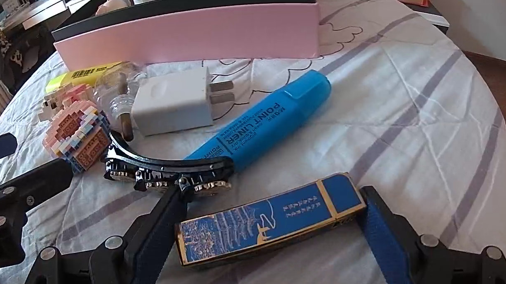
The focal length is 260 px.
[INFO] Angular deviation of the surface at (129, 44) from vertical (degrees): 1
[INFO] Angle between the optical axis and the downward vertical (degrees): 39
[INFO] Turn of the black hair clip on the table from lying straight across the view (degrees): 15
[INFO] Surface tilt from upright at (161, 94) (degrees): 88
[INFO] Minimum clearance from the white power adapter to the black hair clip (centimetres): 1
